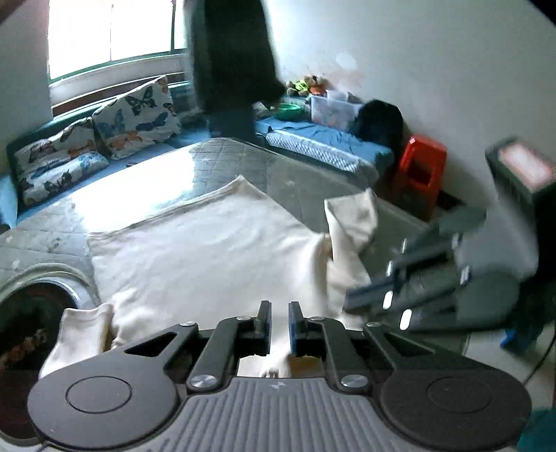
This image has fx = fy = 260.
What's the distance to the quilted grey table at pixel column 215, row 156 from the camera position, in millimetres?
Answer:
The quilted grey table at pixel column 215, row 156 lies at roughly 563 mm from the camera.
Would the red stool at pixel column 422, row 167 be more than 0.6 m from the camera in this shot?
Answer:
Yes.
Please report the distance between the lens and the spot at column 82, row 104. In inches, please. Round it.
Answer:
Relative to the camera, the spot at column 82, row 104 sits at a depth of 53 in.
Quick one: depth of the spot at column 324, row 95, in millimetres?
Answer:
From the viewpoint of this photo, the spot at column 324, row 95 is 1821 mm away.
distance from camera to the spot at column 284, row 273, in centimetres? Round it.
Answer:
Measured from the camera, the spot at column 284, row 273 is 30 cm away.
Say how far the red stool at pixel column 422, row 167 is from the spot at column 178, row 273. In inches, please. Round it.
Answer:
The distance of the red stool at pixel column 422, row 167 from the spot at column 178, row 273 is about 67 in.
